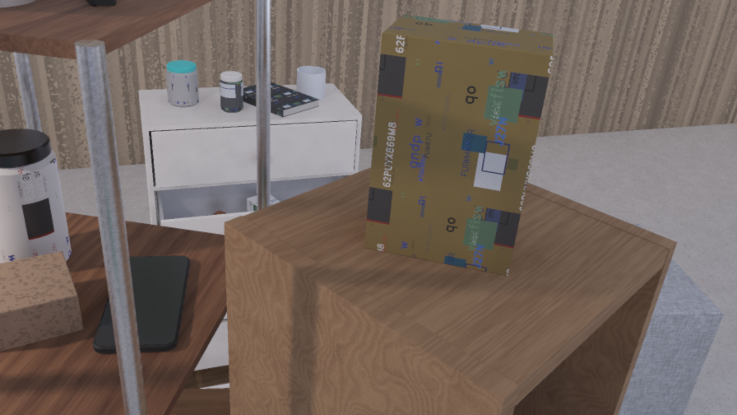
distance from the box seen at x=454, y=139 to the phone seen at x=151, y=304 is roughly 38 centimeters
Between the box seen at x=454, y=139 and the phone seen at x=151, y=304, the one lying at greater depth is the phone.
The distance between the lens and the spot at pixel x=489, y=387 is 35 centimeters.
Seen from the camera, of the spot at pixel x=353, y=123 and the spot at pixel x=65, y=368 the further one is the spot at pixel x=353, y=123.
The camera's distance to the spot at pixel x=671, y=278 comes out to 202 centimeters.
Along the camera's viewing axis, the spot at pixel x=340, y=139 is 184 centimeters out.
